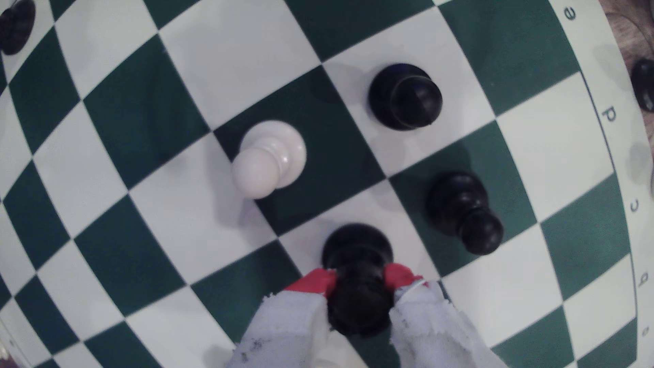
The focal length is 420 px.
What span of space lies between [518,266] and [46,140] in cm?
17.5

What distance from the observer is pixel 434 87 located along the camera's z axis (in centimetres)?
8.6

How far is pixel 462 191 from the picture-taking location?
0.11m

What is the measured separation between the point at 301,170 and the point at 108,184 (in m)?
0.07

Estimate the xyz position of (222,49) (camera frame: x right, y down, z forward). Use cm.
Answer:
(-3.5, -4.1, 11.0)

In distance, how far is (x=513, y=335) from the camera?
0.13m

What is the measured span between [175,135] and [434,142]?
7.6cm

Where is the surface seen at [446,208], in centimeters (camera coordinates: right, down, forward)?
(2.8, 0.4, 11.3)

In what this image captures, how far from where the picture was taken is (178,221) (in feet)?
0.41

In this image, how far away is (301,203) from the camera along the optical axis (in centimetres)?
12.2

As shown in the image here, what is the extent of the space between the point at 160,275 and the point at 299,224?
2.10 inches

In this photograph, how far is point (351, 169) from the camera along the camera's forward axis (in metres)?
0.12

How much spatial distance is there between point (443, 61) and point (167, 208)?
9.4 cm

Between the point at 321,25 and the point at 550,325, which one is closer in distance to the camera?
the point at 321,25

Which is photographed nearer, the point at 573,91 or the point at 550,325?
the point at 573,91

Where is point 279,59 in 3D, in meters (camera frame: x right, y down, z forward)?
(-0.018, -0.037, 0.111)

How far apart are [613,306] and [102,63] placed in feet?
0.69

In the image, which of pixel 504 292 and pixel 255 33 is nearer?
pixel 255 33

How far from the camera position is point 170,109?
0.12m

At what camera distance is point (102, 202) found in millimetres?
122

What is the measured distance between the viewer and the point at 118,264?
0.421 feet
